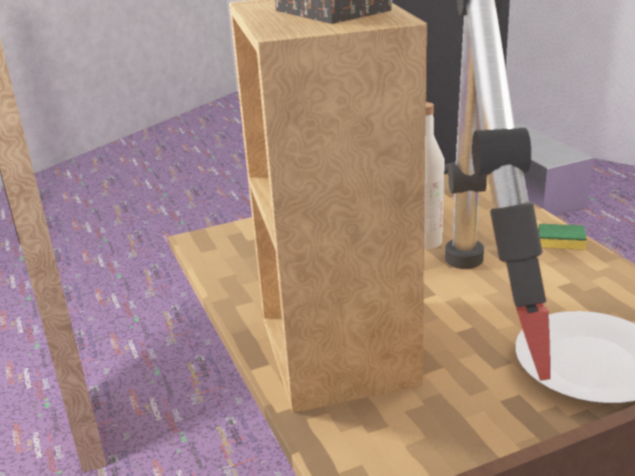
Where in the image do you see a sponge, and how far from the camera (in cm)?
[562,236], 156.1 cm

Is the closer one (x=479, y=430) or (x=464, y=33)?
(x=479, y=430)

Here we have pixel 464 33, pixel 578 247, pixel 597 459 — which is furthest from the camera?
pixel 578 247

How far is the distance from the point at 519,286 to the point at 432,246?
62.7cm

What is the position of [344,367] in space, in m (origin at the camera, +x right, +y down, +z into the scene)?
(0.041, 0.196, 1.161)

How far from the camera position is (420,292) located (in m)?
1.13

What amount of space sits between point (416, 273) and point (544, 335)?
0.22 meters

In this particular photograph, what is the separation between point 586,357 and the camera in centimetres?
124.6

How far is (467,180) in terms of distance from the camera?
4.718 feet

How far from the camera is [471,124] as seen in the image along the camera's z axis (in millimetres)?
1377

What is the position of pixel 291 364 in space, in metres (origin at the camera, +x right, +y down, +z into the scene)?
(-0.038, 0.186, 1.135)

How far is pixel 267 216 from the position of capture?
3.681ft

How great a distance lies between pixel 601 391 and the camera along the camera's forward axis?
1.17 m

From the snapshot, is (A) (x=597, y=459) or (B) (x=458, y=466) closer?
(A) (x=597, y=459)

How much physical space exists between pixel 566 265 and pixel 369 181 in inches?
25.77

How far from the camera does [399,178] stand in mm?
1036

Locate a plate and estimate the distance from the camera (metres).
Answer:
[601, 358], 1.241 metres

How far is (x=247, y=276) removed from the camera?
1546 mm

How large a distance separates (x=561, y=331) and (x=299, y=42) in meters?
0.70
